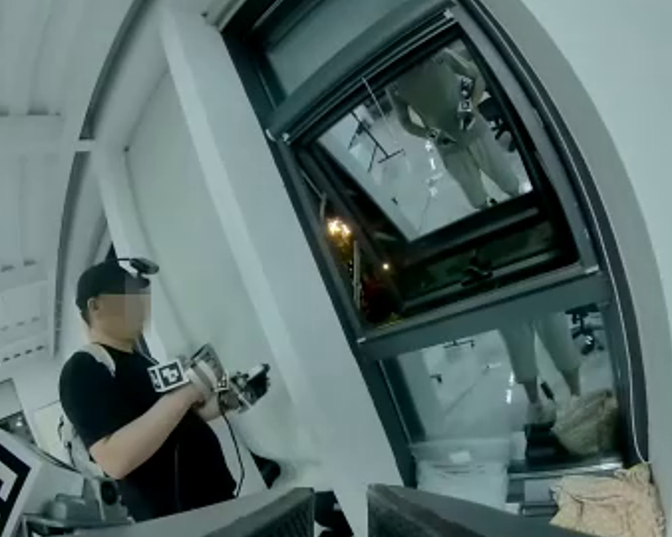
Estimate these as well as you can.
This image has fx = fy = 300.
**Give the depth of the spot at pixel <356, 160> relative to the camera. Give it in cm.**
137.4 centimeters

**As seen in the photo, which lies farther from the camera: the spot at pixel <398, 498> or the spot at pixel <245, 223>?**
the spot at pixel <245, 223>

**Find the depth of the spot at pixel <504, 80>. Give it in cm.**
66.6 centimeters

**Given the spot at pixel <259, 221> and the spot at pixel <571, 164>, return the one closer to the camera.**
the spot at pixel <571, 164>

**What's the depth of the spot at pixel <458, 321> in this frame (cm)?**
79.2 centimeters

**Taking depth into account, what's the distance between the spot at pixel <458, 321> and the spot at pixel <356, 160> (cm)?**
88.9 centimeters

